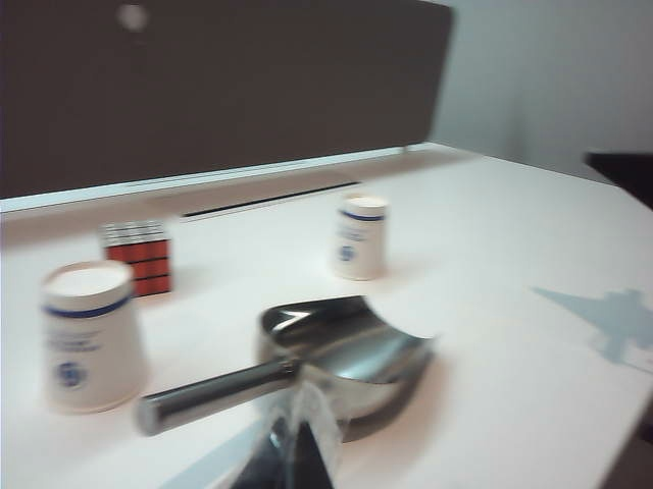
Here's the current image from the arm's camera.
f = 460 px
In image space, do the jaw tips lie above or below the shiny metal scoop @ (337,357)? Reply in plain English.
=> In the picture, the jaw tips are below the shiny metal scoop @ (337,357).
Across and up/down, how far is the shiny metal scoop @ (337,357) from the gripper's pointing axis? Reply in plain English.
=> The alignment correction needed for the shiny metal scoop @ (337,357) in the gripper frame is 0.9 centimetres to the right and 18.6 centimetres down.
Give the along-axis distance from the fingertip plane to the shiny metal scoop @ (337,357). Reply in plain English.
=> The shiny metal scoop @ (337,357) is 22.5 centimetres ahead.
